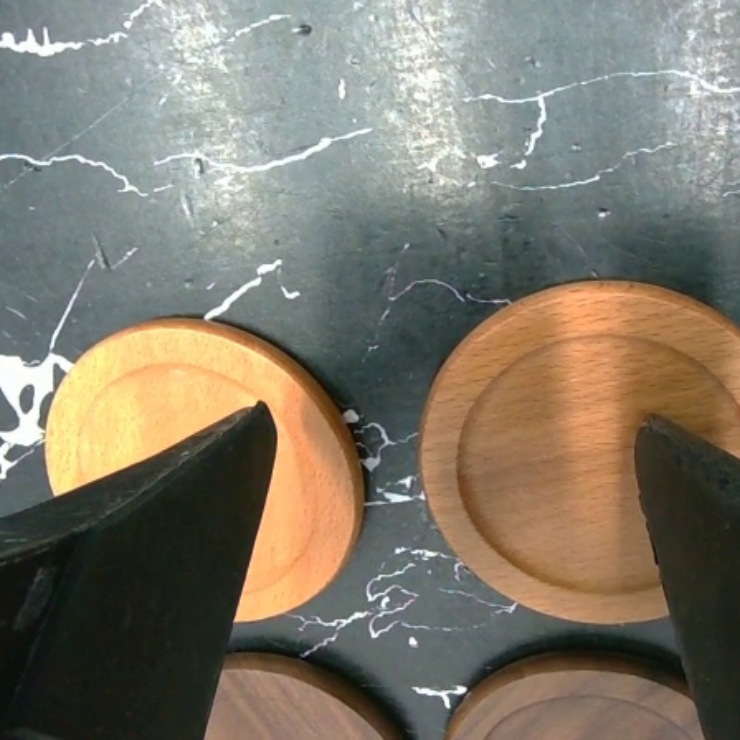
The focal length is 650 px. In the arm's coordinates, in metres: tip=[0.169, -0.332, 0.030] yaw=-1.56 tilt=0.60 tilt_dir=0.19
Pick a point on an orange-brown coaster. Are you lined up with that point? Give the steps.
Orange-brown coaster: at (539, 405)
Going straight down, the gripper lands at: (455, 417)
Offset right in the picture ≈ 0.020 m
Offset up in the picture ≈ 0.004 m
Picture right, in the arm's axes = (cos(yaw), sin(yaw)) = (cos(-1.56), sin(-1.56)) = (0.011, -1.000)
Picture up, in the arm's axes = (-sin(yaw), cos(yaw)) = (1.000, 0.011)
Move = offset right · picture right + offset up · picture up = 0.020 · (0.011, -1.000) + 0.004 · (1.000, 0.011) = (0.004, -0.020) m
Target = tip + move = (0.169, -0.332) + (0.004, -0.020) = (0.173, -0.352) m
Distance to move = √(0.004² + (-0.020)²) = 0.02040 m
Lined up (within 0.02 m)? 0.02040 ≥ 0.02, so no
